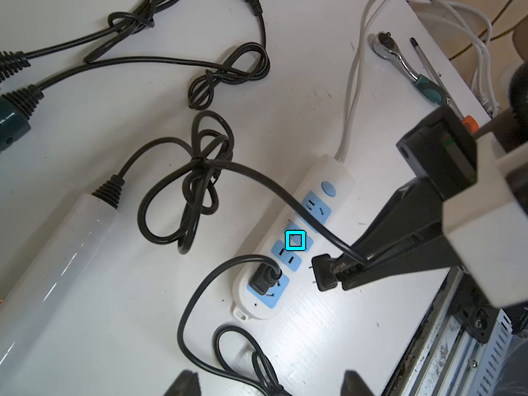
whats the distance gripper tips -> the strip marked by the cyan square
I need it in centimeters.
around 19.5 cm

